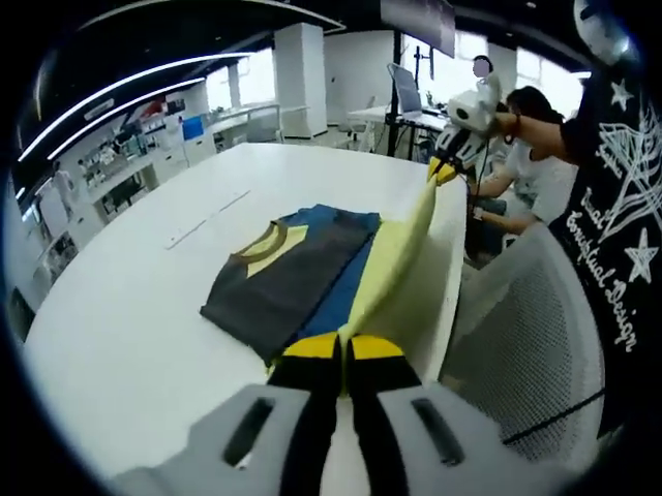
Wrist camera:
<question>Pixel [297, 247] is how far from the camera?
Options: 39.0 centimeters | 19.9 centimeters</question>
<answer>39.0 centimeters</answer>
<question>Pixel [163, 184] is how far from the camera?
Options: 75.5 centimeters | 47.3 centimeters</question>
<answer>75.5 centimeters</answer>
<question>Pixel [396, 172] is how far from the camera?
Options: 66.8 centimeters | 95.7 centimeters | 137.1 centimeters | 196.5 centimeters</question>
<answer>66.8 centimeters</answer>
